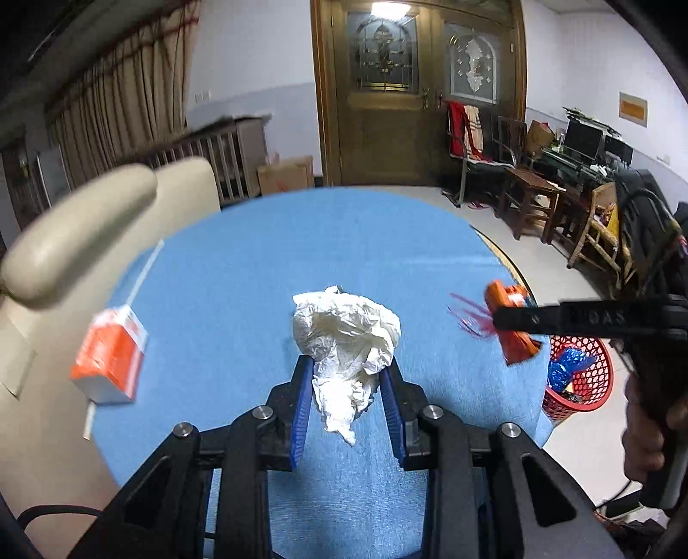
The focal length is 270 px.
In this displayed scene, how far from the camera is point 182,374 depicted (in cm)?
29.4

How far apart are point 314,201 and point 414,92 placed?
226.1 centimetres

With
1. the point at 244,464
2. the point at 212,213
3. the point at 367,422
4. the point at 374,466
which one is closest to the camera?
the point at 244,464

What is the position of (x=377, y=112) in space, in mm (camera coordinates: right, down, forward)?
(345, -1780, 2129)

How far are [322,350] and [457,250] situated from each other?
44.8 centimetres

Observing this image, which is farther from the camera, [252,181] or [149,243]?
[252,181]

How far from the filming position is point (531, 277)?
1.38m

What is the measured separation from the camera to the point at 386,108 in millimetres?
2092

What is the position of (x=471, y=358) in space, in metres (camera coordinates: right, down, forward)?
(0.160, 0.080, 0.294)

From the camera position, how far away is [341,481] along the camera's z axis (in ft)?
0.66

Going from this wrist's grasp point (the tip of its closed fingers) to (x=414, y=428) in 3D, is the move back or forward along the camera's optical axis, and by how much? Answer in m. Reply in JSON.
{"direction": "back", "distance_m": 0.057}

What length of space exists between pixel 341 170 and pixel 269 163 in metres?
0.76

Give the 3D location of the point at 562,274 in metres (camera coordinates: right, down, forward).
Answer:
(1.549, -0.138, 1.377)

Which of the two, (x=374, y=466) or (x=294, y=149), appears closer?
(x=374, y=466)

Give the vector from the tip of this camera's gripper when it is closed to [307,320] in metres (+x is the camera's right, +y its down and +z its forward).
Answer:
(-0.015, -0.023, -0.017)

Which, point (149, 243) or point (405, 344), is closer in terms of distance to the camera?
point (405, 344)

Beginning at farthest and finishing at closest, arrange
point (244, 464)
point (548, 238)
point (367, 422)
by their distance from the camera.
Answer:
point (548, 238), point (367, 422), point (244, 464)

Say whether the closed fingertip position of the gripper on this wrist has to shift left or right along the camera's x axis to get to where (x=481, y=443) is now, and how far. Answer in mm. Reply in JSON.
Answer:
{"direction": "right", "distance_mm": 43}

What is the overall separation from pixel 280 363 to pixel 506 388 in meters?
0.28

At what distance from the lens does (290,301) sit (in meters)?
0.39

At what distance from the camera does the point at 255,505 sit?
4.4cm

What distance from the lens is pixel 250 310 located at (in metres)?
0.38

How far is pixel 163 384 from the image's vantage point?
280 mm

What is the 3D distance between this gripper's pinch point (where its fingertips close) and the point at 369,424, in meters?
0.15

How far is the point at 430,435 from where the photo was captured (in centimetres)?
7.1

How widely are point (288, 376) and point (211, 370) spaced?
0.346ft

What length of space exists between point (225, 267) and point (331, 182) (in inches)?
95.02
